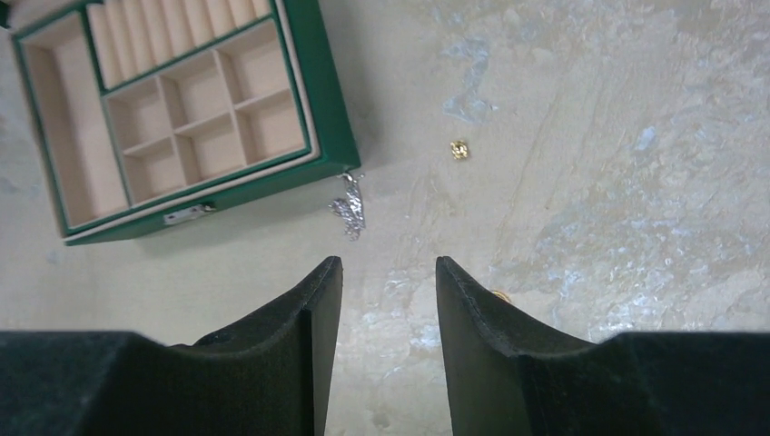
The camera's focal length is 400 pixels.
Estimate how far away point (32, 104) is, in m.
0.294
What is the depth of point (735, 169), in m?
0.230
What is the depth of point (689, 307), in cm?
24.1
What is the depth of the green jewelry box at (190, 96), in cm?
30.5
